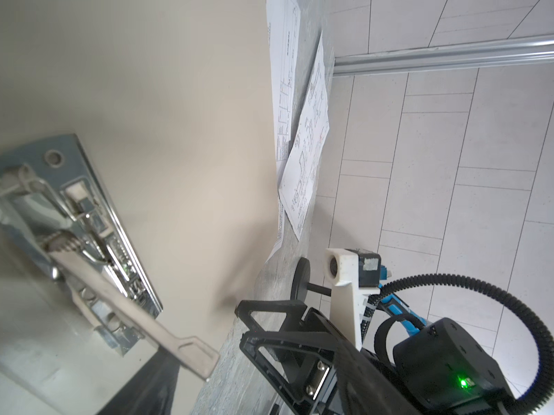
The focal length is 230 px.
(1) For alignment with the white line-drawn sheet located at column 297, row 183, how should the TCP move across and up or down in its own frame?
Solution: Right by 0.072m; down by 0.039m.
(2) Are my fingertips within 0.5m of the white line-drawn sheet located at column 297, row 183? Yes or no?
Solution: Yes.
